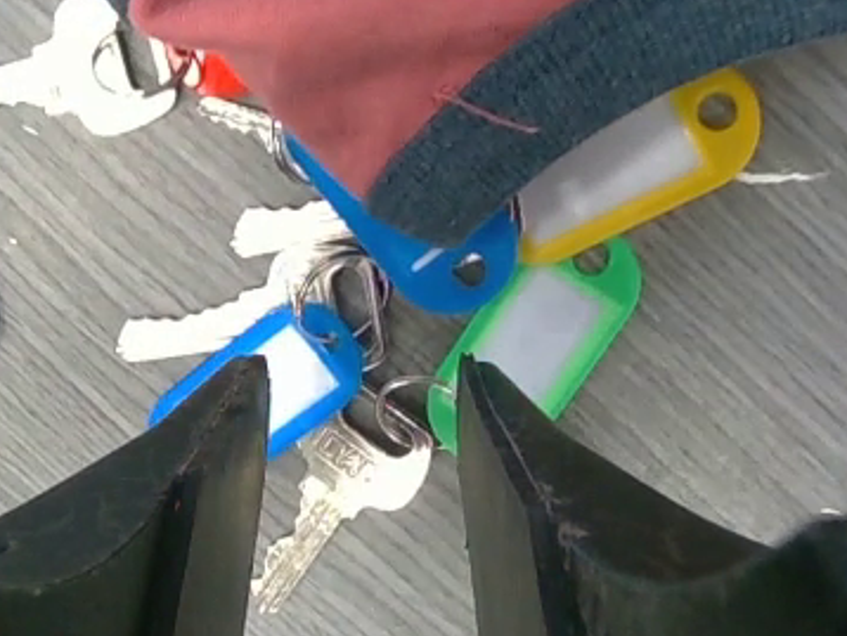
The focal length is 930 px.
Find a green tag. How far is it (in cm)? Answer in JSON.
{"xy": [557, 318], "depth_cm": 15.9}
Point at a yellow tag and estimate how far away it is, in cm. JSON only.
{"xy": [694, 138], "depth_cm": 14.8}
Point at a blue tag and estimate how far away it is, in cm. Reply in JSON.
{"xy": [315, 362], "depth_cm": 16.8}
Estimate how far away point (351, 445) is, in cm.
17.3
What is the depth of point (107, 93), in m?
0.168
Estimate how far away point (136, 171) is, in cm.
17.2
